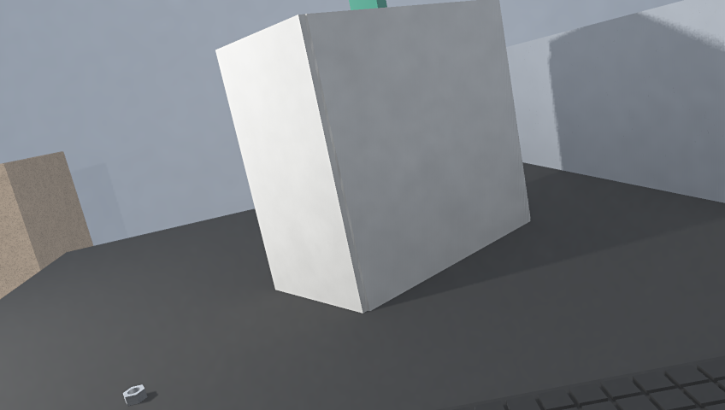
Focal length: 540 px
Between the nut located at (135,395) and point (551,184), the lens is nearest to the nut located at (135,395).
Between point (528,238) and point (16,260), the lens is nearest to point (528,238).
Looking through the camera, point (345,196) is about 51.2 centimetres away.
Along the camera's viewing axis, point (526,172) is 103.0 centimetres out.
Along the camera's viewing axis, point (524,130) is 109.1 centimetres out.
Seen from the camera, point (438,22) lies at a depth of 59.0 centimetres.
